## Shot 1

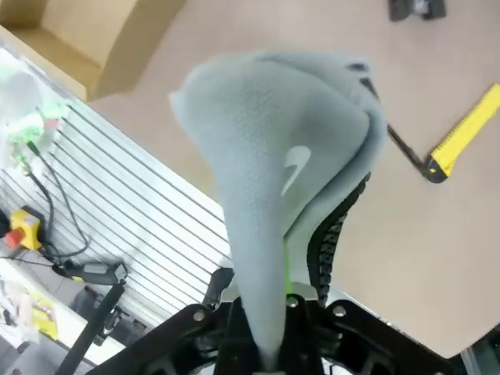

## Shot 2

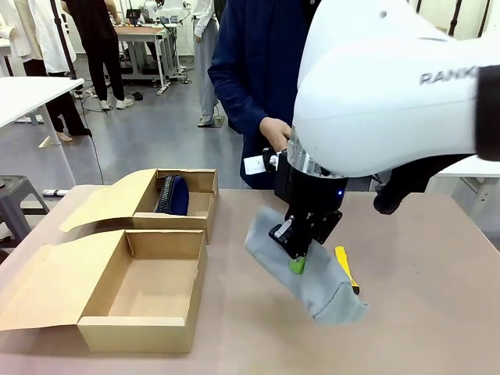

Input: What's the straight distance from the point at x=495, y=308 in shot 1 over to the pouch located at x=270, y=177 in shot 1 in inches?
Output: About 22 in
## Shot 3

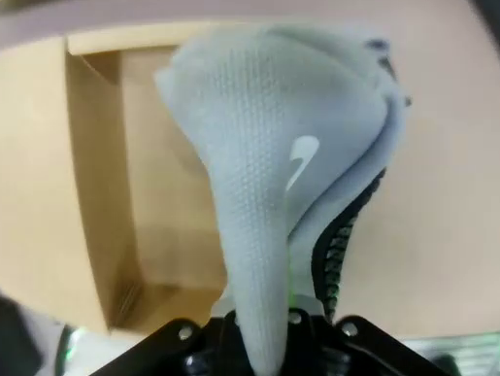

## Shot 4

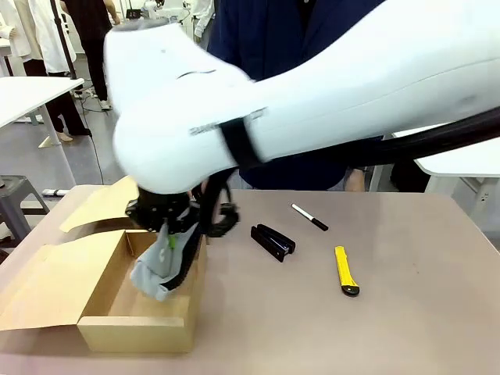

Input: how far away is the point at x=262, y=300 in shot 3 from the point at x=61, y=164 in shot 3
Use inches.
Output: About 8 in
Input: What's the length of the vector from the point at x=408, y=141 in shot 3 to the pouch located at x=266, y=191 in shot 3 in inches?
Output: About 9 in
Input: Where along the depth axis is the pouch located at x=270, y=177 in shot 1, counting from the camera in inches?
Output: About 3 in
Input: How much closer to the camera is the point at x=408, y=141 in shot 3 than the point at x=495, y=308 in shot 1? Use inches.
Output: 4 in
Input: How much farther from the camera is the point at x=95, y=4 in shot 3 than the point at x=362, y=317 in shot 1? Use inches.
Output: 6 in
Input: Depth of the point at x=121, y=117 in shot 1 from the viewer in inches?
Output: About 13 in
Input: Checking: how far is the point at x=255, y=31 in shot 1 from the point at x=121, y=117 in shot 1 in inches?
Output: About 7 in
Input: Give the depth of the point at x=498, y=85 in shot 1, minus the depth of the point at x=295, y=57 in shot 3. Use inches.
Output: 7 in
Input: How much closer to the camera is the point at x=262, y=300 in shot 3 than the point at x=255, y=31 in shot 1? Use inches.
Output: 7 in
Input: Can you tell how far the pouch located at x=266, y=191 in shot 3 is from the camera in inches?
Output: About 3 in
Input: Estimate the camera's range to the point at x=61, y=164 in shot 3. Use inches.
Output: About 9 in
